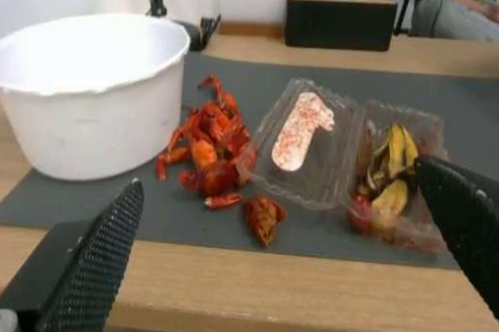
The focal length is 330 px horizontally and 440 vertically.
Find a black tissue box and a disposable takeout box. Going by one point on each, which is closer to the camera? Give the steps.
Black tissue box: at (320, 22), depth ≈ 69.7 cm
Disposable takeout box: at (335, 162), depth ≈ 34.7 cm
Comparison: 34.7 < 69.7
Closer: disposable takeout box
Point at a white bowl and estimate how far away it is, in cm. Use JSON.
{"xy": [112, 92], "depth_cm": 31.2}
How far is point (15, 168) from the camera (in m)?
0.377
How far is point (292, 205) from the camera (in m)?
0.338
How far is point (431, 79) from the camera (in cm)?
59.7
